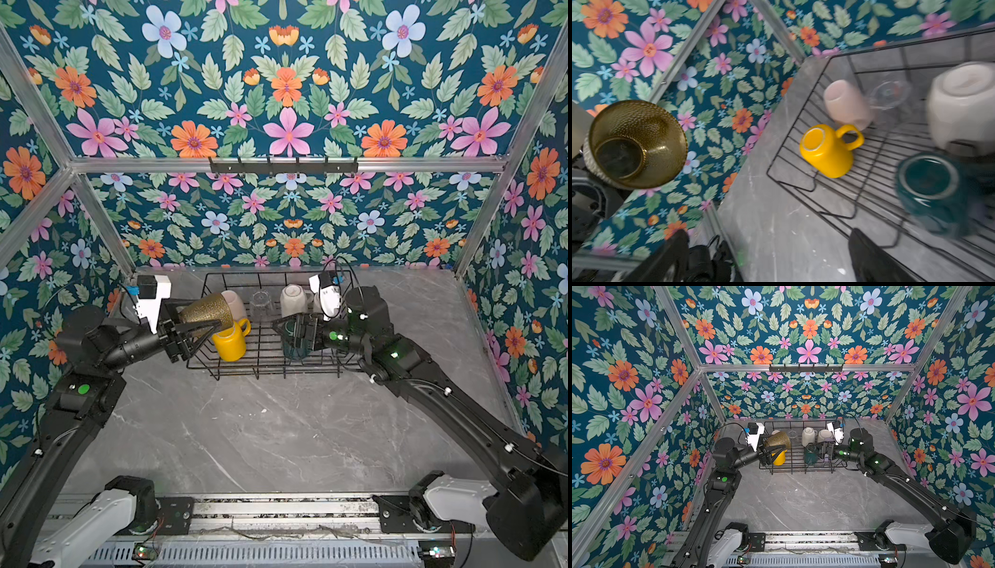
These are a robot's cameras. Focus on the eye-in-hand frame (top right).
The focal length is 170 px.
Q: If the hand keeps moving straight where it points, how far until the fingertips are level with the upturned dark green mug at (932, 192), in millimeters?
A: 79 mm
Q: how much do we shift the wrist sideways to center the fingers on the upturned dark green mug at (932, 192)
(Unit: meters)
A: 0.178 m right
